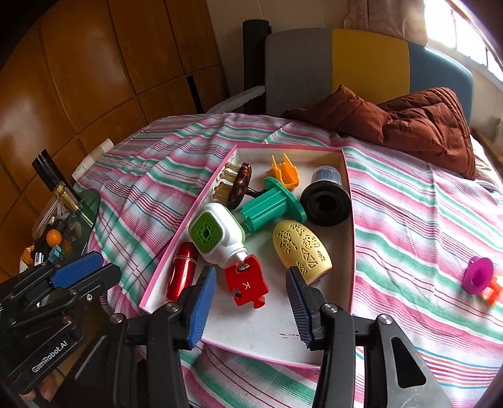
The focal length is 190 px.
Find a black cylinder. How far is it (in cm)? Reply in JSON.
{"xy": [325, 198], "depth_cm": 19.6}
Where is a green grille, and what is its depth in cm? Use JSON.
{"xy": [217, 235], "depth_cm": 18.0}
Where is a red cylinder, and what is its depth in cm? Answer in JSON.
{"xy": [182, 273], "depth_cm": 18.4}
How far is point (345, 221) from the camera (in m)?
0.202
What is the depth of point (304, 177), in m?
0.279
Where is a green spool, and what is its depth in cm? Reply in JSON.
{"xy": [270, 207], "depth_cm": 21.0}
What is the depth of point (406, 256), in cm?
17.3
